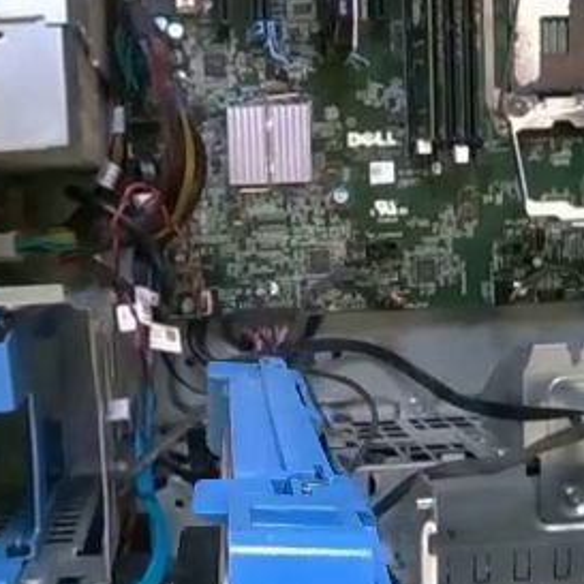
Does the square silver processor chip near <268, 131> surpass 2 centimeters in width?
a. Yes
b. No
a
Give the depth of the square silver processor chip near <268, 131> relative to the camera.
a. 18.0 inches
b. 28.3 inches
a
